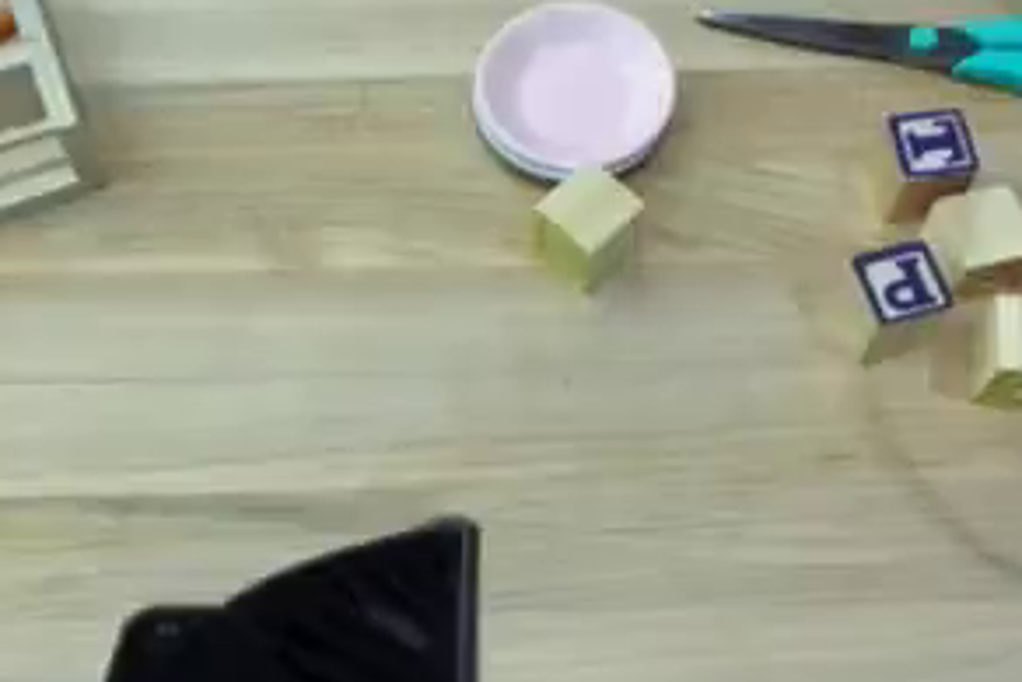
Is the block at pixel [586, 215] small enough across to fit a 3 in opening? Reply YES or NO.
YES
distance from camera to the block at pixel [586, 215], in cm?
Maybe 47.1 cm.
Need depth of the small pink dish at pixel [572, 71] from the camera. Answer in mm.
The depth is 527 mm.
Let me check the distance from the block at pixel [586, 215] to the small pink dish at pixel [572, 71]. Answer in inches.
I get 3.5 in.
